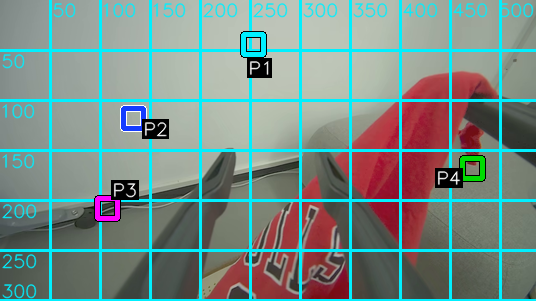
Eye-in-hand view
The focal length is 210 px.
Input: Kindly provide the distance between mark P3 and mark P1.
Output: 63.2 cm
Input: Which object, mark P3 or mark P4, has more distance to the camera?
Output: mark P3
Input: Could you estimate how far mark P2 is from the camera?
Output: 50.1 cm
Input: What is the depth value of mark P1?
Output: 52.8 cm
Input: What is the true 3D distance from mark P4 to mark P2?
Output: 79.0 cm
